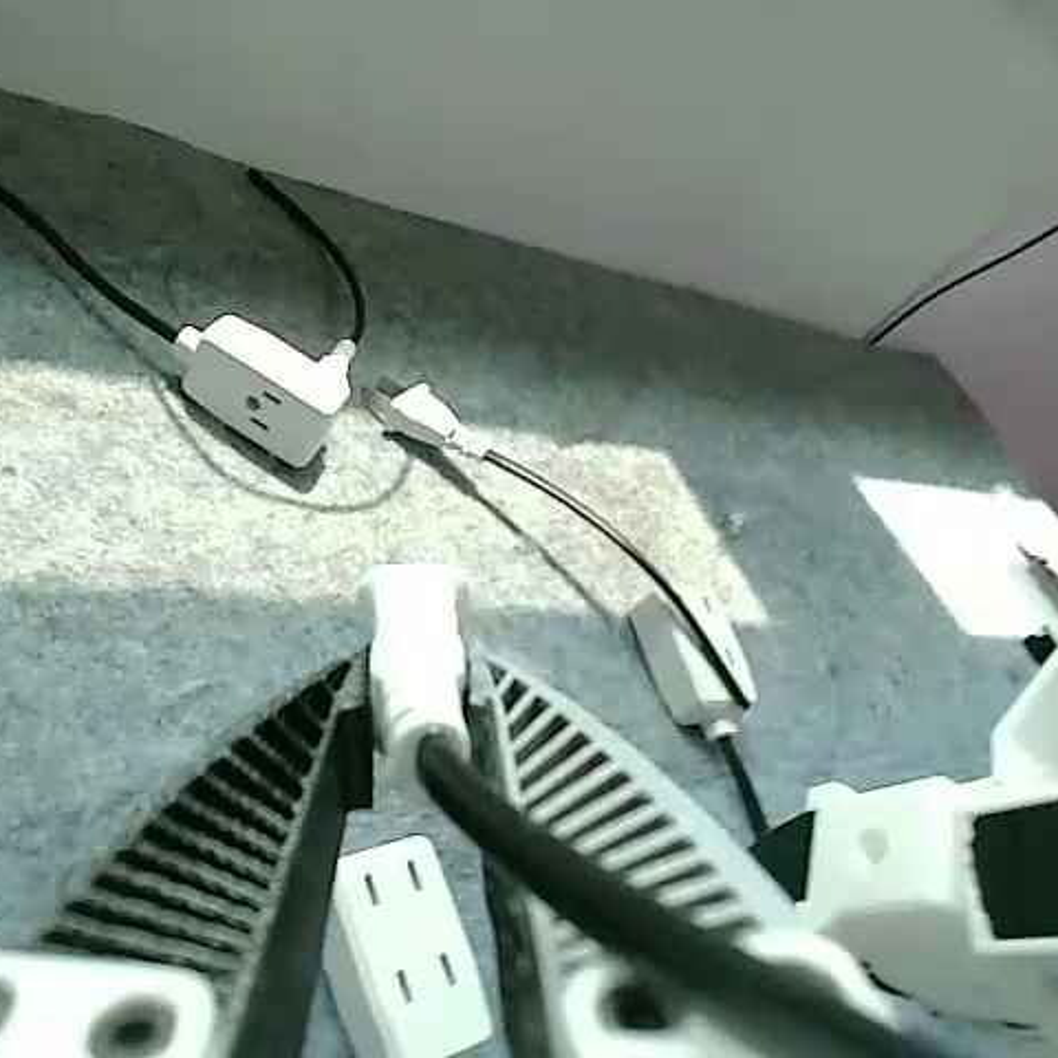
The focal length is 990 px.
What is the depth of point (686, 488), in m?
0.445
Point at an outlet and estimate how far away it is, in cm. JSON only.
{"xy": [265, 386], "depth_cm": 32.1}
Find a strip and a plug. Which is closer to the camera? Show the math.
Strip: pixel (404, 937), depth ≈ 22.7 cm
Plug: pixel (415, 633), depth ≈ 13.0 cm
Depths: 13.0 < 22.7
Answer: plug
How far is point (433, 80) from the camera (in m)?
0.440
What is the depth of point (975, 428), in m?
0.653
